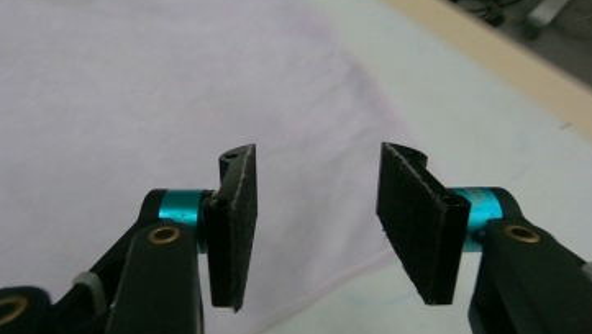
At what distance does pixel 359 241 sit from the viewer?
20.5 centimetres

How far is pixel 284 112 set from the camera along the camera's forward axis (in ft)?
0.81

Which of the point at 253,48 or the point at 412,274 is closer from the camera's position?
the point at 412,274

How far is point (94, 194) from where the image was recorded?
8.15 inches

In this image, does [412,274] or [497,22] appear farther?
[497,22]

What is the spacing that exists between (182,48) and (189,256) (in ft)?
0.80

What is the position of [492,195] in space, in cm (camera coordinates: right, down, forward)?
(4.5, 0.7, 8.3)

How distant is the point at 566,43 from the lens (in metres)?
1.24

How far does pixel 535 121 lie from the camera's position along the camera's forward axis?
0.26m

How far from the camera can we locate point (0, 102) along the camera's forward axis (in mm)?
234

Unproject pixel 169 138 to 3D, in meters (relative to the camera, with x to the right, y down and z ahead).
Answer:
(-0.083, -0.019, 0.230)

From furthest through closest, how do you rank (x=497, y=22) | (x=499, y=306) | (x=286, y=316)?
1. (x=497, y=22)
2. (x=286, y=316)
3. (x=499, y=306)

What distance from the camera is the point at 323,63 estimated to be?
0.27 metres

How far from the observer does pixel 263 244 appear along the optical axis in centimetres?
20.0

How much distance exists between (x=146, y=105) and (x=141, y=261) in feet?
0.67

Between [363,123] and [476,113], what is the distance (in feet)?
0.27

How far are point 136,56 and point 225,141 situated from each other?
4.16 inches

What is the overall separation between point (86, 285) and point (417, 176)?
0.07 metres

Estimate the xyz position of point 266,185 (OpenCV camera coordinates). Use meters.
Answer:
(-0.018, 0.011, 0.218)

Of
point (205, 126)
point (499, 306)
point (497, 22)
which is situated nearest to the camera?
point (499, 306)

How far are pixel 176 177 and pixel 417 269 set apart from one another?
6.59 inches

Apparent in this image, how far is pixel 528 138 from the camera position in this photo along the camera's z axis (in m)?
0.25

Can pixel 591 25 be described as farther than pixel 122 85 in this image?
Yes
